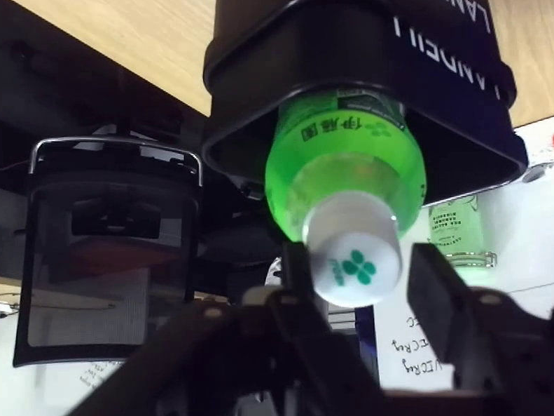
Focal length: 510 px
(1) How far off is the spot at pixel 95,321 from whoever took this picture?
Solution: about 1.46 meters
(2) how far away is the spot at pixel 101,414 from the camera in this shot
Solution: about 0.09 meters
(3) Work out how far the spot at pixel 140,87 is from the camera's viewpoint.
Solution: about 1.87 meters
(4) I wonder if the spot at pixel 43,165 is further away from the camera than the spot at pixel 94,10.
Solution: yes
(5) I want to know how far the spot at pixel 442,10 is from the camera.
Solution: about 0.28 meters
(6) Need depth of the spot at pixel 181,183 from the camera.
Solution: about 1.65 meters
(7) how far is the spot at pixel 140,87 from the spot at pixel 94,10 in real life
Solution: about 1.42 meters
